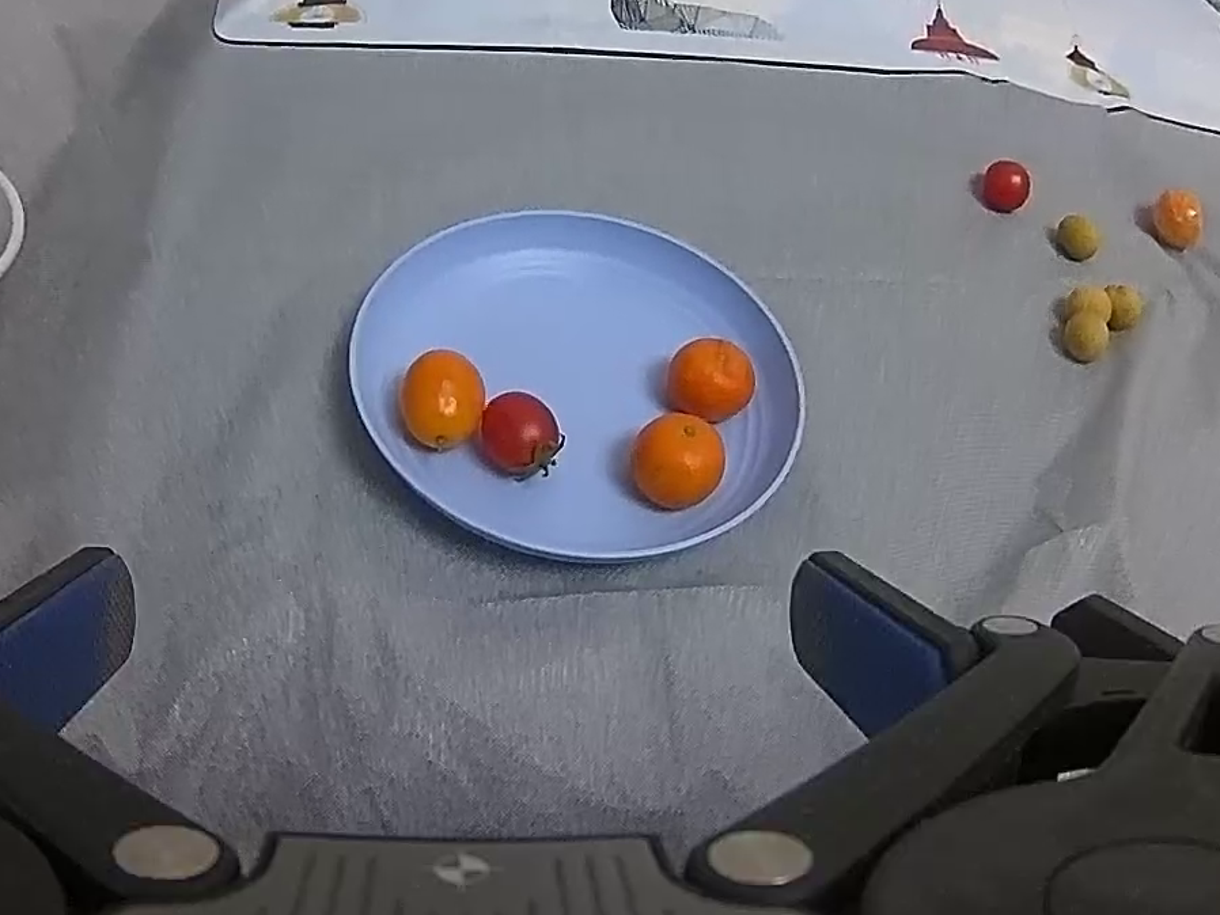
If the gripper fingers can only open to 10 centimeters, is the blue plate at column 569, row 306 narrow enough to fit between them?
no
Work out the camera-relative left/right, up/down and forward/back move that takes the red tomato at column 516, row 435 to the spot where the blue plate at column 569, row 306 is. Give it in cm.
right by 2.8 centimeters, then up by 5.1 centimeters, then forward by 7.7 centimeters
